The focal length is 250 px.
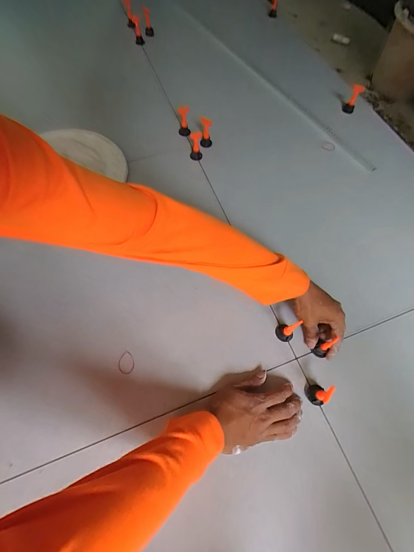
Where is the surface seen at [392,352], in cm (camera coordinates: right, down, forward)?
(36.5, 15.1, 50.0)

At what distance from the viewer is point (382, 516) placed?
39.8cm

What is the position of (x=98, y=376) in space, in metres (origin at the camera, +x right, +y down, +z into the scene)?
(-0.196, 0.181, 0.459)

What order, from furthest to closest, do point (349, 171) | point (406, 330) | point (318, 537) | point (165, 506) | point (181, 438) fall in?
1. point (349, 171)
2. point (406, 330)
3. point (318, 537)
4. point (181, 438)
5. point (165, 506)

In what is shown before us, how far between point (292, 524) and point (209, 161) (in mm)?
808

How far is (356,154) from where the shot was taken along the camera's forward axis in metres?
0.72

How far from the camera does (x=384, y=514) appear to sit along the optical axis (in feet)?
1.31

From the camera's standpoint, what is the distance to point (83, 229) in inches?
10.33

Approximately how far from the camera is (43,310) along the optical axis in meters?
0.48

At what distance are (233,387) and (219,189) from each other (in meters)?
0.61

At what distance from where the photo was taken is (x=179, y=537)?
39.3cm

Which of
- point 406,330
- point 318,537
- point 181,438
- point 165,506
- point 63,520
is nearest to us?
point 63,520

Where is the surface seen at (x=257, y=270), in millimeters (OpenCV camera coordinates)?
(79, -9, 394)

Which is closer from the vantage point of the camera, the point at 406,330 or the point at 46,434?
the point at 46,434

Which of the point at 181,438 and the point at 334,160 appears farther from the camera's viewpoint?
the point at 334,160

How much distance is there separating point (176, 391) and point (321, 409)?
0.26 metres

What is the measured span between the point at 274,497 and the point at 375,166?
0.80m

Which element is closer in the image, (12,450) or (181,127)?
(12,450)

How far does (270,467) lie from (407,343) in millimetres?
357

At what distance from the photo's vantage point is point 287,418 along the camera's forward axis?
1.348 feet

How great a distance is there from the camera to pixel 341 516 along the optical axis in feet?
1.31

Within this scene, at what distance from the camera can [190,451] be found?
334 mm

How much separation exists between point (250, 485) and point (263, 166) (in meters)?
0.83
